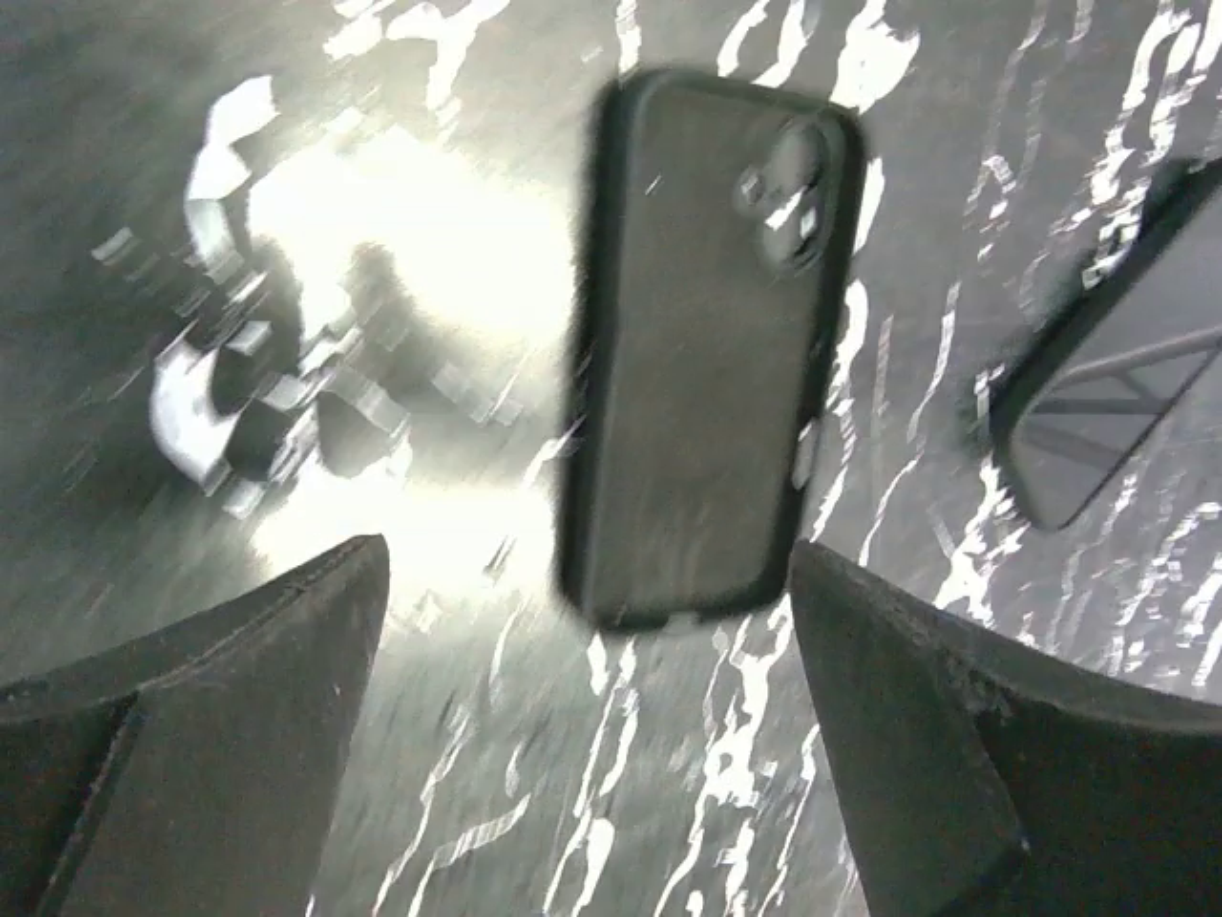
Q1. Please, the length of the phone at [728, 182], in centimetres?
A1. 14.9

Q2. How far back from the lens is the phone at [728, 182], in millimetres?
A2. 191

